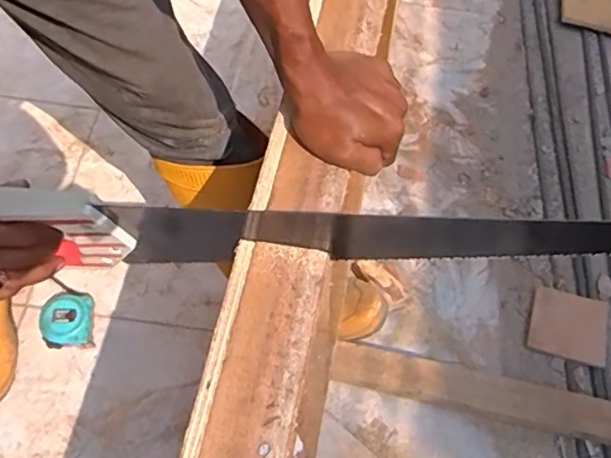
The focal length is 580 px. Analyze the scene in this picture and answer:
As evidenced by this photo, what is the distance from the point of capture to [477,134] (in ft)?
3.740

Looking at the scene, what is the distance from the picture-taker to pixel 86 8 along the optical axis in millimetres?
494

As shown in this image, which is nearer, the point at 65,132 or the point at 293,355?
the point at 293,355

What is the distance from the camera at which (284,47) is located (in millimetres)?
411

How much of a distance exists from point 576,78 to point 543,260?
0.465 meters

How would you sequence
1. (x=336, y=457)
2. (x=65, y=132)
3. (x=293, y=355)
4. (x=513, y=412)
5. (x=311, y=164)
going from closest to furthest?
(x=293, y=355) < (x=311, y=164) < (x=336, y=457) < (x=513, y=412) < (x=65, y=132)

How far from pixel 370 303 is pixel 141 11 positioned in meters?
0.481

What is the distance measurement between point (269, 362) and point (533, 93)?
3.287 ft

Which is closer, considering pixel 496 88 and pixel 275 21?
pixel 275 21

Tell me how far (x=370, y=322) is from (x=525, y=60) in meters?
0.748

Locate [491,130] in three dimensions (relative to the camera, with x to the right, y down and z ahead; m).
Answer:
(0.369, -0.196, 1.146)

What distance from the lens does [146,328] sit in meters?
0.927

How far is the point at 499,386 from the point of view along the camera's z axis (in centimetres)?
85.9

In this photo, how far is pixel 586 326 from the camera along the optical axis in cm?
93.7

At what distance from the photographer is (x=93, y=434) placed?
33.34 inches

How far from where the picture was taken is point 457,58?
1.244 metres

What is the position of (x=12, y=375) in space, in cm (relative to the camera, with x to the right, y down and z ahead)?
(-43.6, 21.9, 87.2)

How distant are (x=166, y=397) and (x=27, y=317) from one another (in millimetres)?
263

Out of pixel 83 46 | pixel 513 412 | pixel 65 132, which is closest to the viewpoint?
pixel 83 46

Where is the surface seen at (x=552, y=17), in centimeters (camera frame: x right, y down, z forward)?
(55.8, -47.7, 130.2)

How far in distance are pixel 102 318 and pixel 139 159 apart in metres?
0.302

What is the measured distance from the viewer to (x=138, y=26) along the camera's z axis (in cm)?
50.8
